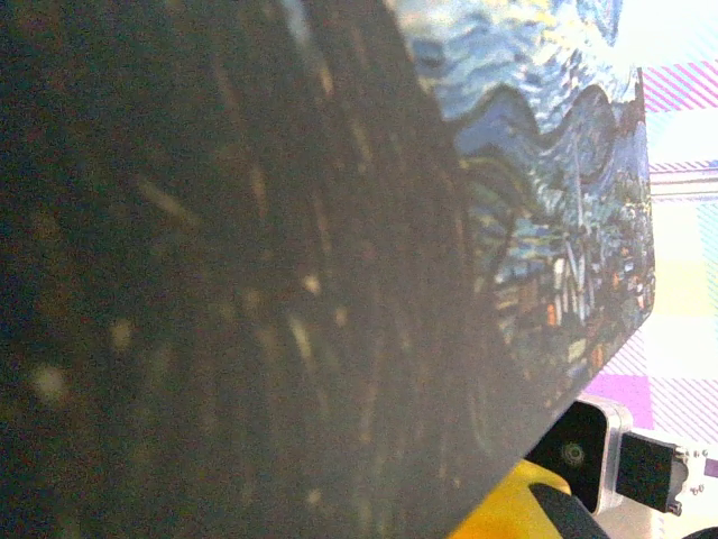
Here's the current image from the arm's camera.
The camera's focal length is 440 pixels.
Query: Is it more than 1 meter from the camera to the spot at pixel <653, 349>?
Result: nope
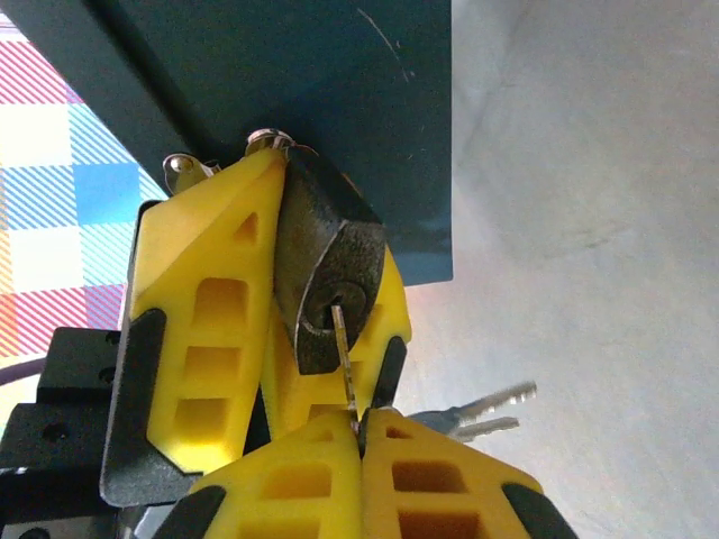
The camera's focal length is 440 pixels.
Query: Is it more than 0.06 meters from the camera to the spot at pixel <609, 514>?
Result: yep
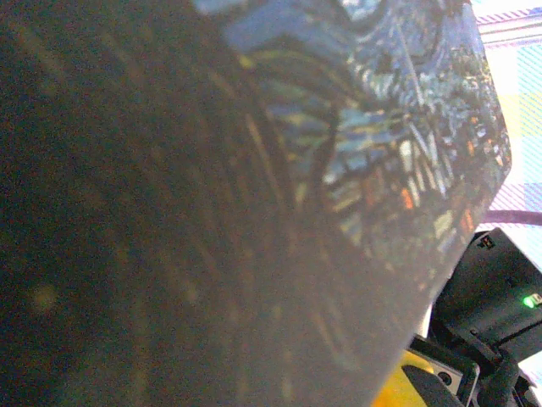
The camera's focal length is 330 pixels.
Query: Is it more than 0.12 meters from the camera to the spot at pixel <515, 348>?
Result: yep
